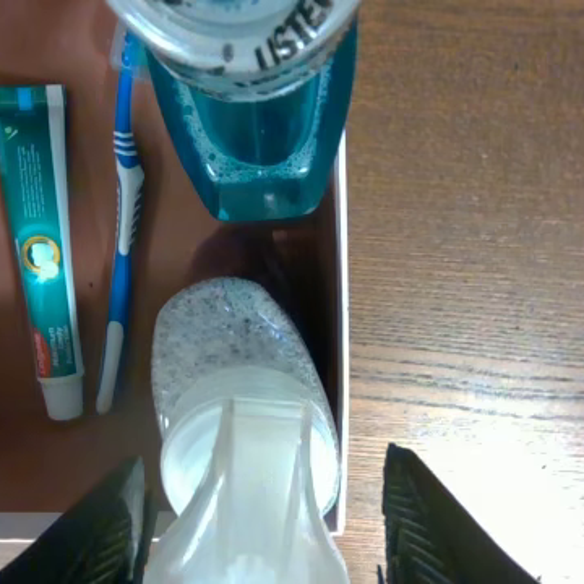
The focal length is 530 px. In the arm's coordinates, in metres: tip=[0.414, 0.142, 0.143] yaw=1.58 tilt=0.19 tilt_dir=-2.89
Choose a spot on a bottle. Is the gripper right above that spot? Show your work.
Bottle: pixel (250, 57)
Going straight down, the gripper lands at: (260, 287)
Gap right in the picture ≈ 0.003 m
Gap up in the picture ≈ 0.067 m
Picture right, in the arm's axes = (cos(yaw), sin(yaw)) = (cos(1.58), sin(1.58)) = (-0.009, 1.000)
Picture up, in the arm's axes = (-sin(yaw), cos(yaw)) = (-1.000, -0.009)
Move = gap right * picture right + gap up * picture up = 0.003 * (-0.009, 1.000) + 0.067 * (-1.000, -0.009) = (-0.067, 0.002) m
Target = tip + move = (0.414, 0.142) + (-0.067, 0.002) = (0.347, 0.144) m
Distance to move = sqrt((-0.067)^2 + 0.002^2) = 0.067 m
Lined up (within 0.02 m)? 0.067 >= 0.02, so no
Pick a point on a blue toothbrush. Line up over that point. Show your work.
Blue toothbrush: pixel (127, 161)
Going straight down, the gripper lands at: (260, 287)
Gap right in the picture ≈ -0.055 m
Gap up in the picture ≈ 0.056 m
Picture right, in the arm's axes = (cos(yaw), sin(yaw)) = (cos(1.58), sin(1.58)) = (-0.009, 1.000)
Picture up, in the arm's axes = (-sin(yaw), cos(yaw)) = (-1.000, -0.009)
Move = gap right * picture right + gap up * picture up = -0.055 * (-0.009, 1.000) + 0.056 * (-1.000, -0.009) = (-0.056, -0.056) m
Target = tip + move = (0.414, 0.142) + (-0.056, -0.056) = (0.358, 0.086) m
Distance to move = sqrt((-0.056)^2 + (-0.056)^2) = 0.079 m
Lined up before moving (within 0.02 m)? 0.079 >= 0.02, so no
